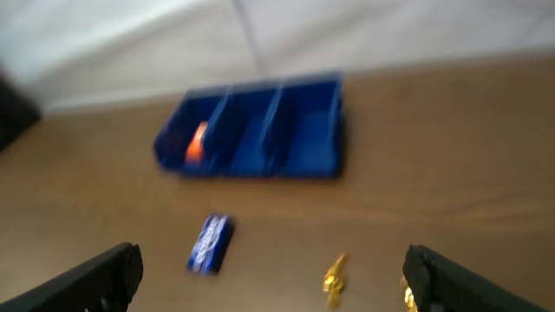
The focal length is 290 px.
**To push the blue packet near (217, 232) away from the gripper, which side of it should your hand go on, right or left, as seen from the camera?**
right

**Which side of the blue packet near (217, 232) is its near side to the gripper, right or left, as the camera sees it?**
right

